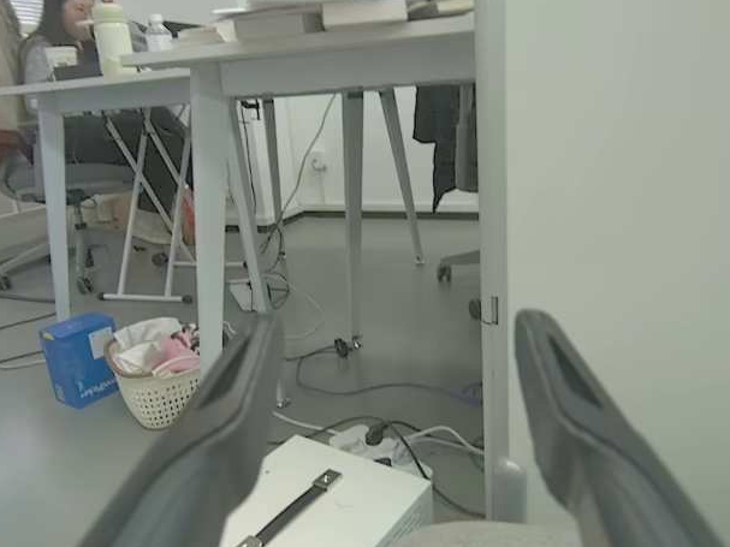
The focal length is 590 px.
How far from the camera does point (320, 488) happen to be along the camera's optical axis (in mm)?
796

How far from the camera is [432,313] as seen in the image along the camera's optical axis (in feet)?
6.088

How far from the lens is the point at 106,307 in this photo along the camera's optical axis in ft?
7.086

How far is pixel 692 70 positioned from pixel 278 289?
72.69 inches

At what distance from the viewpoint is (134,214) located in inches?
87.91

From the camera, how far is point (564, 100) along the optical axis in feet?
1.776

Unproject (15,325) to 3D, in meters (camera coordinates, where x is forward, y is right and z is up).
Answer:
(2.101, -1.259, -0.187)

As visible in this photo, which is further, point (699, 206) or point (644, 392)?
point (644, 392)

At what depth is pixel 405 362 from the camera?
153.5 cm

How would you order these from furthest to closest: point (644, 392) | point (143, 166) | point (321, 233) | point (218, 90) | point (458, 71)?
point (321, 233) > point (143, 166) > point (218, 90) > point (458, 71) > point (644, 392)

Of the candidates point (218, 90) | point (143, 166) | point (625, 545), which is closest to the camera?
point (625, 545)

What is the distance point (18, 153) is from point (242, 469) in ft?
8.153

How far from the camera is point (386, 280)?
7.245 feet

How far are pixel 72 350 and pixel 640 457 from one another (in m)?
1.546

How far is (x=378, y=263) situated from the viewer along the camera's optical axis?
8.015ft

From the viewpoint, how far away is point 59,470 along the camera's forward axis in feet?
3.961

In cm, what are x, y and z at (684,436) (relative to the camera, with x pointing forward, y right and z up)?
(58.7, 32.8, -16.8)

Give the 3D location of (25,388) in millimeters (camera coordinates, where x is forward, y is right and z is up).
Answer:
(1590, -927, -316)

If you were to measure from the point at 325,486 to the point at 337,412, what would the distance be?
0.520 metres

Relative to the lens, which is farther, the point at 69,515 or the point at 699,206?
the point at 69,515

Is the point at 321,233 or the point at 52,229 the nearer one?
the point at 52,229

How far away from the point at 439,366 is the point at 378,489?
734mm

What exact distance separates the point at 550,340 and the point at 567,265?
0.525 m
